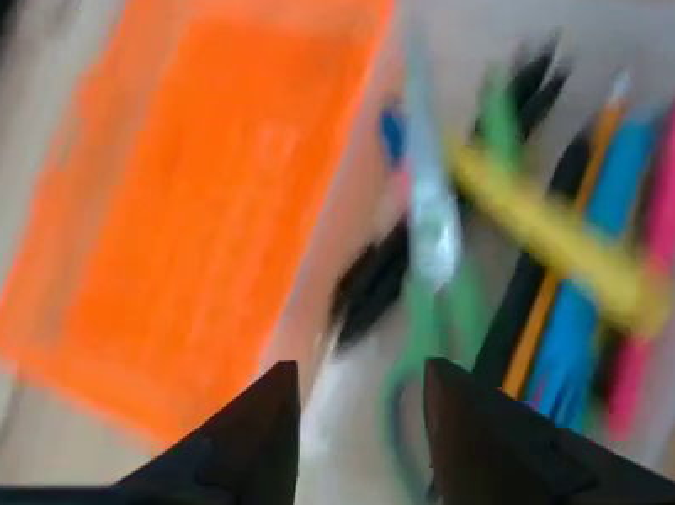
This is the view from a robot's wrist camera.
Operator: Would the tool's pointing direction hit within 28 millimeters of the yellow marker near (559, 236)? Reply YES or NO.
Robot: NO
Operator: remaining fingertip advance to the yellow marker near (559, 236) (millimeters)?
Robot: 74 millimeters
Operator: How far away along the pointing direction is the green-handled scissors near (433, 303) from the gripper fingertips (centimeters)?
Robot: 8.7 centimeters
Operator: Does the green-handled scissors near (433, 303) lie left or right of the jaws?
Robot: right
